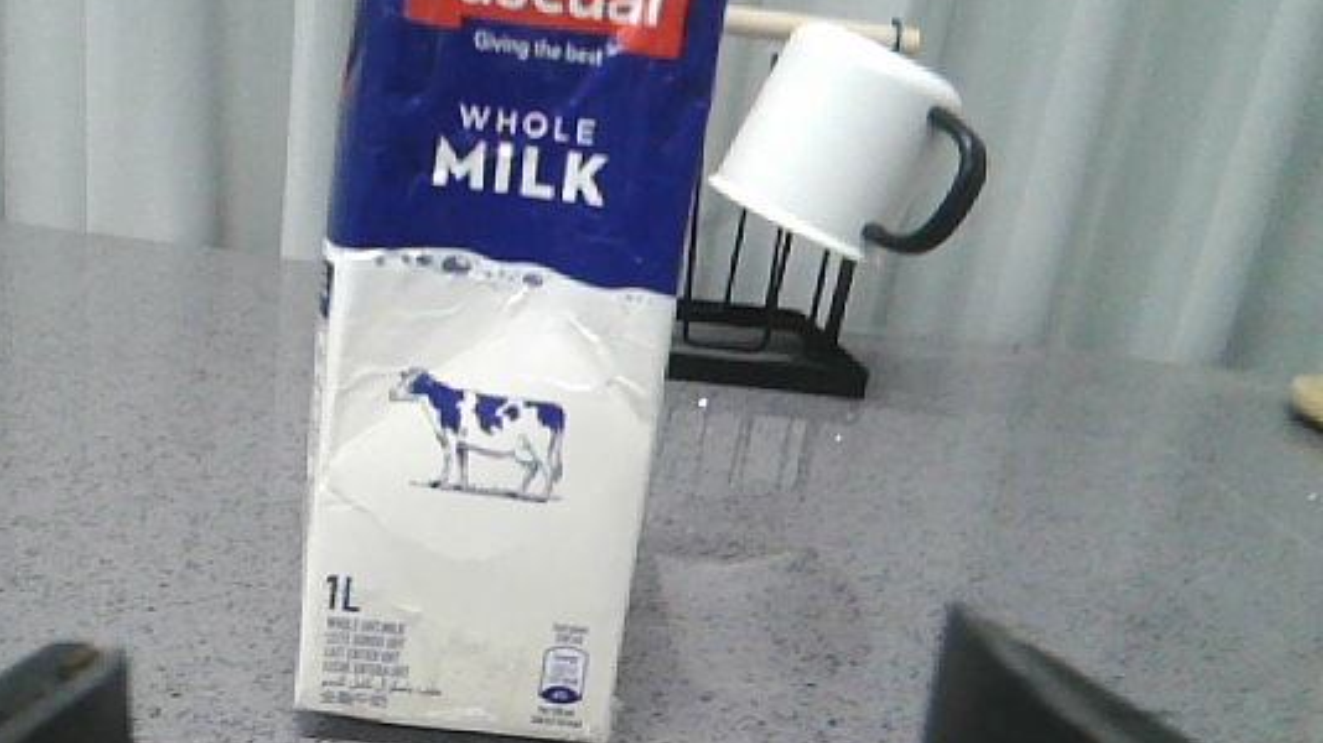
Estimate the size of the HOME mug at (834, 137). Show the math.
Actual size ≈ 10.5 cm
Opposite edges: (757, 96), (967, 208)
Size in the image = √((967 - 757)² + (208 - 96)²) = 238 px
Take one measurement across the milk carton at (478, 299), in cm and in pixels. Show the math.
Actual size ≈ 7.3 cm
Opposite edges: (327, 279), (671, 326)
Size in the image = √((671 - 327)² + (326 - 279)²) = 347 px
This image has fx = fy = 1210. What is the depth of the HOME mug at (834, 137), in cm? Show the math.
Distance = focal length · actual size / size in the image = 1210 · 10.5 / 238 = 53.4 cm
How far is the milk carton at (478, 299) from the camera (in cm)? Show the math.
Distance = focal length · actual size / size in the image = 1210 · 7.3 / 347 = 25.5 cm
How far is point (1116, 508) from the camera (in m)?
0.505
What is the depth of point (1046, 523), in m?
0.480
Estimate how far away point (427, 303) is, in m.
0.256
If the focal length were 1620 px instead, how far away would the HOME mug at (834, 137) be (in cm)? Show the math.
Distance = focal length · actual size / size in the image = 1620 · 10.5 / 238 = 71.5 cm
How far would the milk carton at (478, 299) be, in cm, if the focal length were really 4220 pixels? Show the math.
Distance = focal length · actual size / size in the image = 4220 · 7.3 / 347 = 88.8 cm
